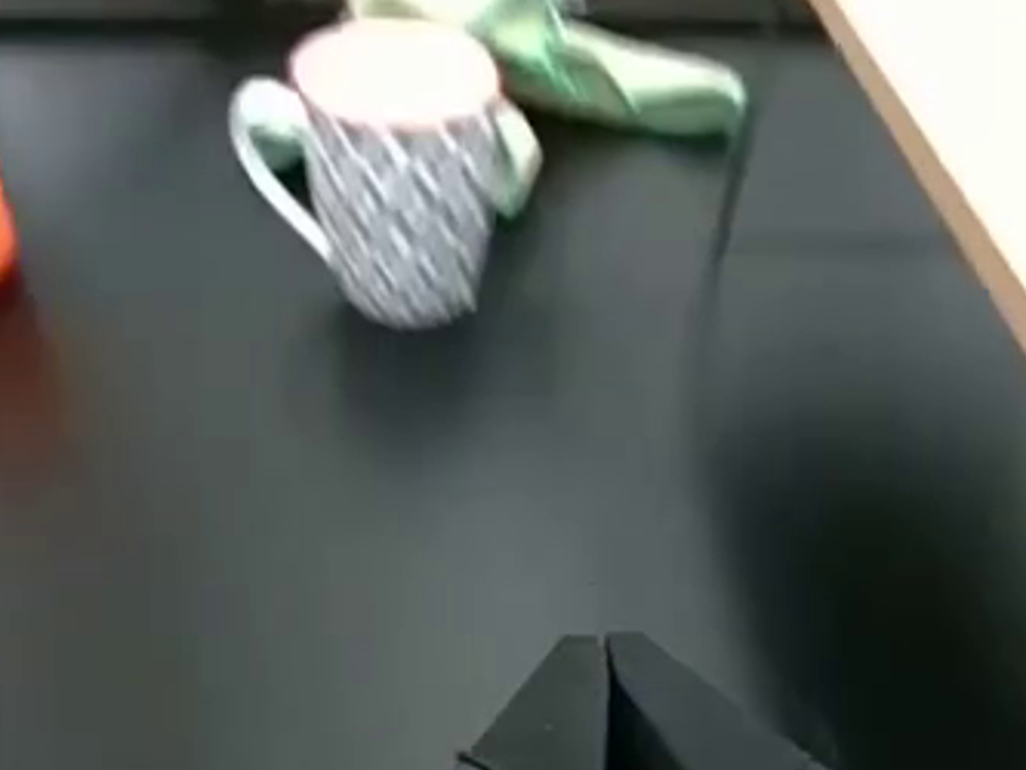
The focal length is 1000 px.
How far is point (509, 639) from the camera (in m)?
0.35
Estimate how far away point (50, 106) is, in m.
0.59
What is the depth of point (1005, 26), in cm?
35.9
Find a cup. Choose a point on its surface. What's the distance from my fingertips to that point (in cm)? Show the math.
Where the fingertips would meet: pixel (592, 676), depth ≈ 10.9 cm
Cup: pixel (405, 112), depth ≈ 38.7 cm
Forward = object depth − fingertip depth = 38.7 − 10.9 = 27.8 cm
Right of the fingertips ≈ -4.6 cm
Down from the fingertips ≈ -17.2 cm
Distance = √(forward² + right² + down²) = √(27.8² + (-4.6)² + (-17.2)²) = 33.0 cm
